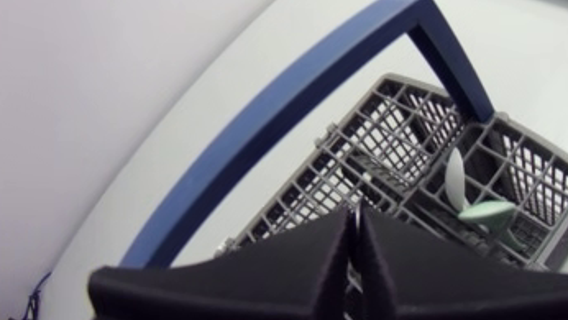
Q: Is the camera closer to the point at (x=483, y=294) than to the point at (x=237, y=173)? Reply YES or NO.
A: YES
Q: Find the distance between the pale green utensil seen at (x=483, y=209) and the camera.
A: 5.0 inches
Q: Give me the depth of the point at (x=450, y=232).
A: 6.4 inches
